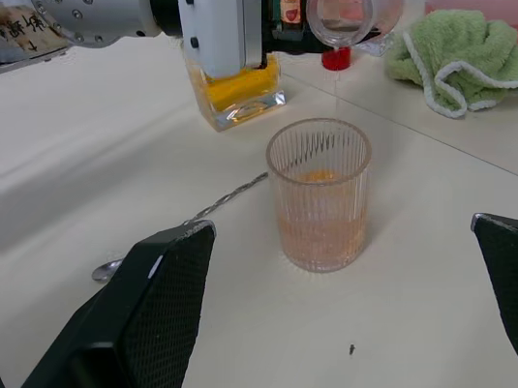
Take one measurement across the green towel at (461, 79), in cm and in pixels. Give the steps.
Physical size: about 12.1 cm
Endpoints: (439, 113), (500, 21)
Apparent size = sqrt((500 - 439)^2 + (113 - 21)^2) = 110 px
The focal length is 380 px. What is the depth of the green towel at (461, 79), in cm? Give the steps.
Depth = focal length * physical size / apparent size = 380 * 12.1 / 110 = 41.8 cm
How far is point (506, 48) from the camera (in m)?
0.392
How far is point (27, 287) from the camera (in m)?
0.285
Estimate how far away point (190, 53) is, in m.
0.211
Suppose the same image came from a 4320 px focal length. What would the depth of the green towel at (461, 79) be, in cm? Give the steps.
Depth = focal length * physical size / apparent size = 4320 * 12.1 / 110 = 475.2 cm
